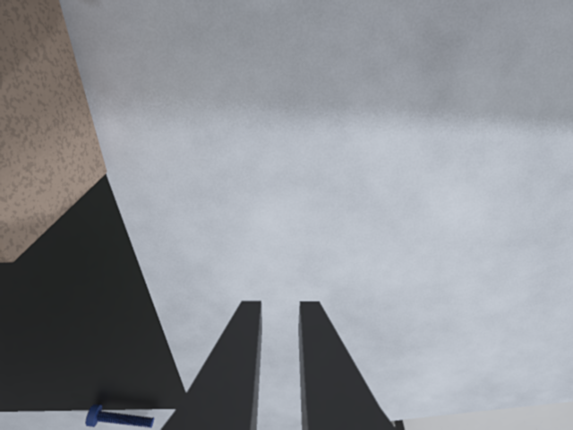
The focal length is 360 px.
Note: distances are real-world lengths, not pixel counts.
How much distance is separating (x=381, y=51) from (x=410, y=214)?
0.082 m

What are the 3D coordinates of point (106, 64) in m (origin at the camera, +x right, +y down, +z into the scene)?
(-0.076, -0.063, 0.150)

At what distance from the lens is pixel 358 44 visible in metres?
0.144

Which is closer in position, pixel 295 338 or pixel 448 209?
pixel 448 209

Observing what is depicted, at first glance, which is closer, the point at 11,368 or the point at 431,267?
the point at 431,267

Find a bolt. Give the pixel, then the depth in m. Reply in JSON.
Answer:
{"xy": [115, 417], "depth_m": 0.278}

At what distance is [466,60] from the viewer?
146 millimetres

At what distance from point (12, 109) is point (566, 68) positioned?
0.681 ft

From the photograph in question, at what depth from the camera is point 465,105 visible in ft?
0.511

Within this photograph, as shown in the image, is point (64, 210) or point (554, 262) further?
point (554, 262)

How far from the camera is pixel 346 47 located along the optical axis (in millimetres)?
145

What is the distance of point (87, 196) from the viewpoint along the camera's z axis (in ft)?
0.602

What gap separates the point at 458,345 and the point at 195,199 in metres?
0.196

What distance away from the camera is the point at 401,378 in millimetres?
259

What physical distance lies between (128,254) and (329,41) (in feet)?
0.504

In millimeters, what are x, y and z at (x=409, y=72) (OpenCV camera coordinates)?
(51, -60, 149)

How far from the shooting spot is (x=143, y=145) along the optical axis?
0.169m

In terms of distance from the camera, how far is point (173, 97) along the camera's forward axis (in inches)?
6.16
